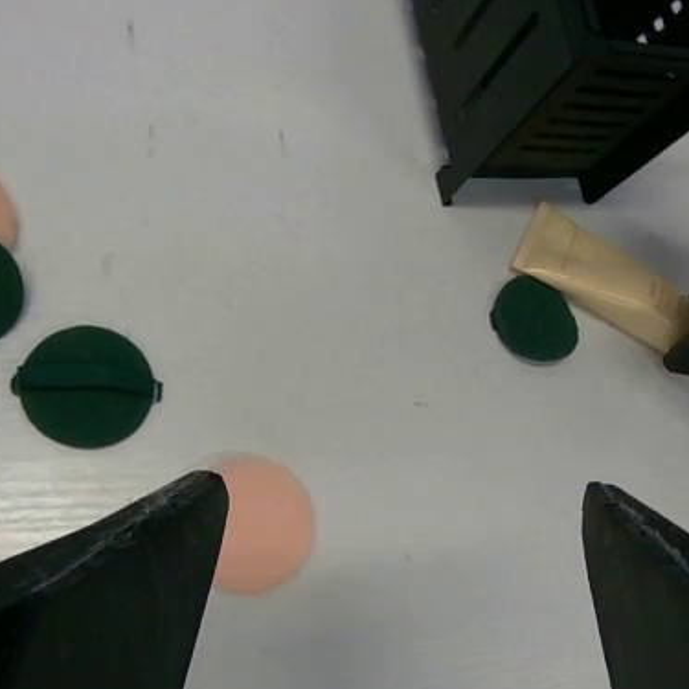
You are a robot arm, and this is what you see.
Query: Considering only the image's vertical axis, to reach the black slotted organizer located at (x=568, y=72), which way does the beige tube located at (x=605, y=280) need to move?
Result: up
Query: Does going left move the gripper away from the black slotted organizer located at (x=568, y=72)? Answer yes or no.
Result: yes
Query: To withdraw sideways from the beige tube located at (x=605, y=280), should the gripper move to the left or to the right?
Result: left
Query: If the gripper were moved 0.5 meters forward, would its fingertips stop short of the black slotted organizer located at (x=568, y=72)? Answer yes or no.
Result: no
